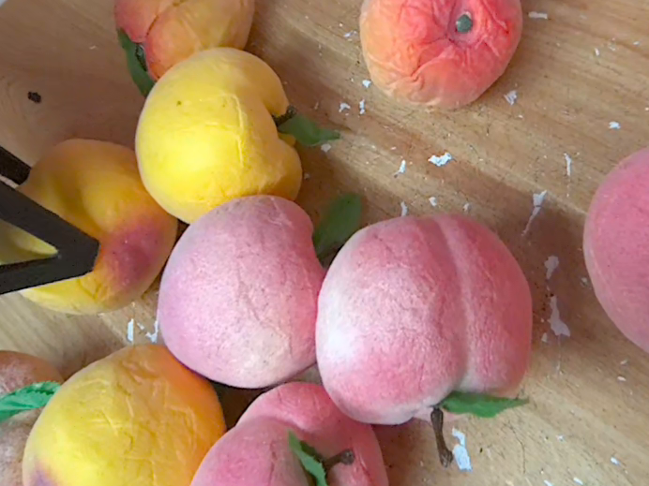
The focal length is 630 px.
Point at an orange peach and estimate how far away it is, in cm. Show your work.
Pixel: (445, 7)
Edges: (362, 47), (522, 12)
Span in pixels = √((522 − 362)² + (47 − 12)²) = 164 px
Real span ≈ 7.0 cm
Distance = focal length × real span / span in pixels = 630 × 7.0 / 164 = 26.9 cm
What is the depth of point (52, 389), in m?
0.280
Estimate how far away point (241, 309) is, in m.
0.235
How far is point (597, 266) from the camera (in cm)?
22.0
